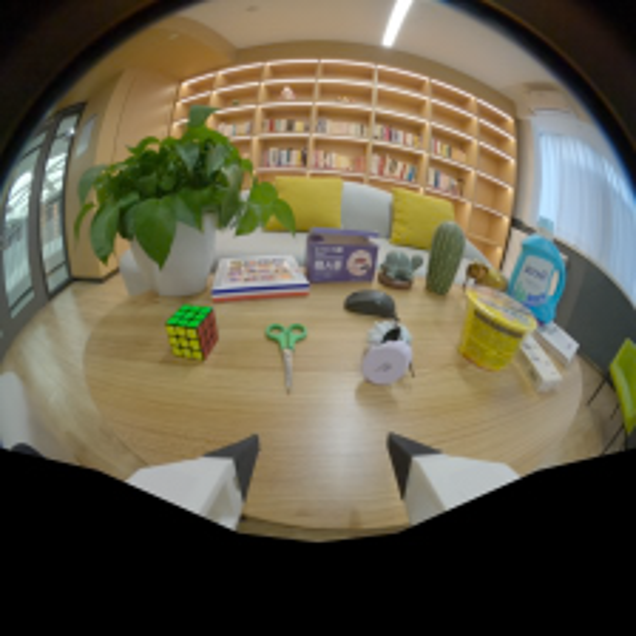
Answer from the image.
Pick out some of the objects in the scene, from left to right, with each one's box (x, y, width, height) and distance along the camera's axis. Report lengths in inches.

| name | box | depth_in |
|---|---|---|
| potted green plant | [74, 105, 221, 190] | 15.5 |
| rubik's cube | [165, 304, 54, 57] | 11.2 |
| book | [210, 256, 99, 45] | 19.6 |
| green scissors | [264, 324, 43, 71] | 14.0 |
| yellow pillow | [264, 176, 80, 57] | 47.8 |
| purple box | [307, 227, 71, 57] | 20.6 |
| black computer mouse | [344, 290, 54, 28] | 17.1 |
| white round device | [363, 341, 49, 42] | 10.8 |
| green cactus | [380, 250, 43, 31] | 21.8 |
| yellow pillow | [392, 187, 62, 63] | 48.1 |
| green cactus | [426, 221, 40, 74] | 19.9 |
| yellow plastic tub | [460, 287, 77, 85] | 11.1 |

